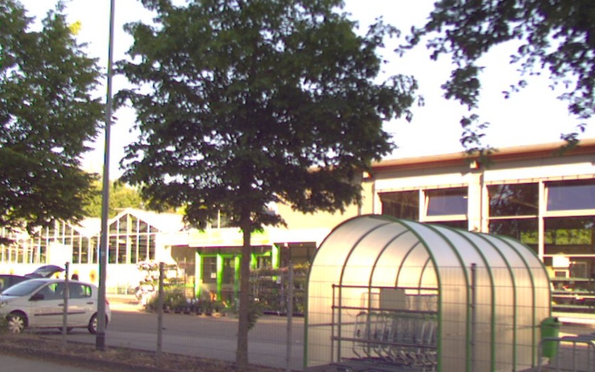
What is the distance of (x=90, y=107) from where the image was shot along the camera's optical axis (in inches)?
581

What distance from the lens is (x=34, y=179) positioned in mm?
14746

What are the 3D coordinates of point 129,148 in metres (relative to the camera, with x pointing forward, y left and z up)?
(10.92, 2.65, 0.59)

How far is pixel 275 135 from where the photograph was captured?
37.0ft

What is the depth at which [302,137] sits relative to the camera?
10447mm

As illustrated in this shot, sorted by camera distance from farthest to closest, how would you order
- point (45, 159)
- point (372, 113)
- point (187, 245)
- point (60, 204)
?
point (187, 245) → point (60, 204) → point (45, 159) → point (372, 113)

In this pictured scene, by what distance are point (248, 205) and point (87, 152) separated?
19.7 feet

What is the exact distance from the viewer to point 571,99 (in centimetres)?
769

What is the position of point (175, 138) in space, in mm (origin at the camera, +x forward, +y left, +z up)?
(10071, 1766, 660)

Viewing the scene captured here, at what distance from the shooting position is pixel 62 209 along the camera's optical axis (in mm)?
14692

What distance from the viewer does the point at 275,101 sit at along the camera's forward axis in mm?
9284

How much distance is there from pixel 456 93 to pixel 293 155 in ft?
11.1

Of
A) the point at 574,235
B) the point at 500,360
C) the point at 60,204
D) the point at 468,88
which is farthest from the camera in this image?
the point at 574,235

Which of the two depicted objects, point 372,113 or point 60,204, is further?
point 60,204

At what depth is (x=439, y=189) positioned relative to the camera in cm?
3119

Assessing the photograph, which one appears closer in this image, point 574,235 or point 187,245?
point 187,245

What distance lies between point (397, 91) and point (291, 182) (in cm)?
225

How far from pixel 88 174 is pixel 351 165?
6.85 m

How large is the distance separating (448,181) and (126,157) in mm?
21336

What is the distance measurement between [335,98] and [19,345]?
7946mm

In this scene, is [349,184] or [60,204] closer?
[349,184]

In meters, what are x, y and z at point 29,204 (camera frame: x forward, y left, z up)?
(14.66, 5.77, -0.38)

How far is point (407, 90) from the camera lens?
35.8 ft
